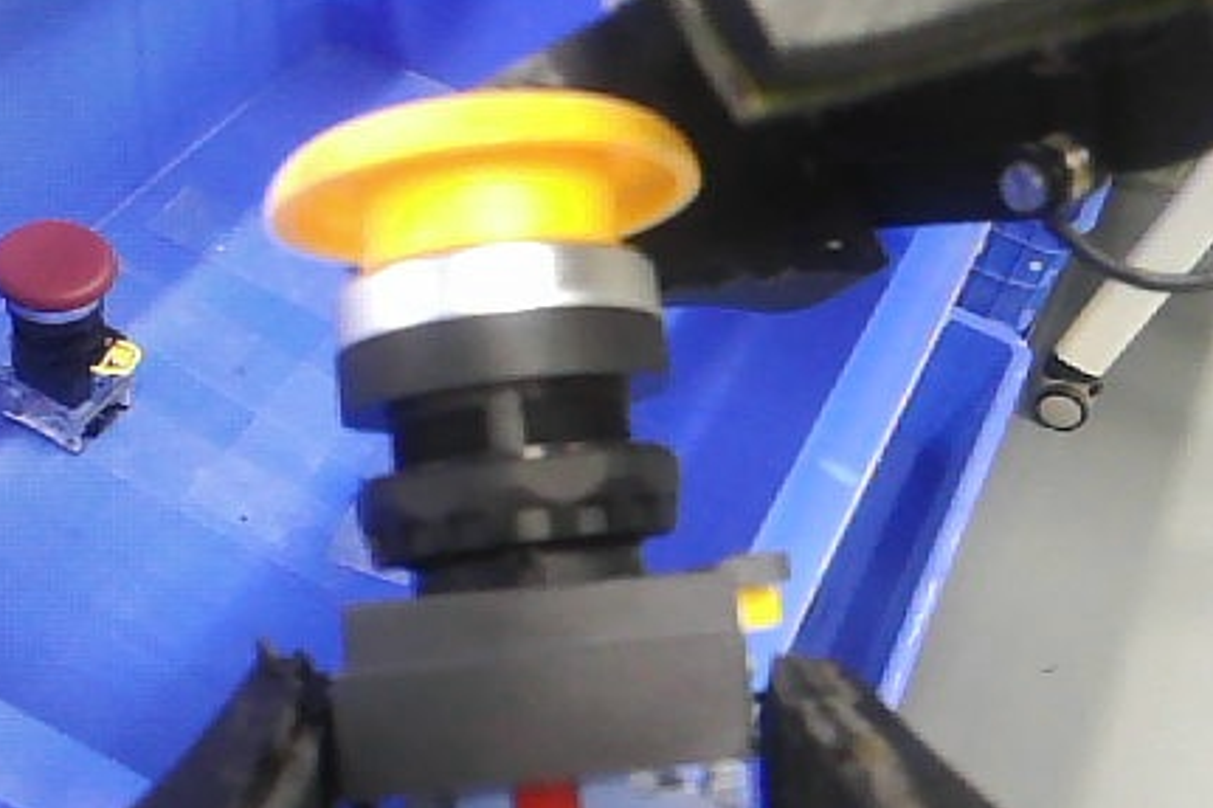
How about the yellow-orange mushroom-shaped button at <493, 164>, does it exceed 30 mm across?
no
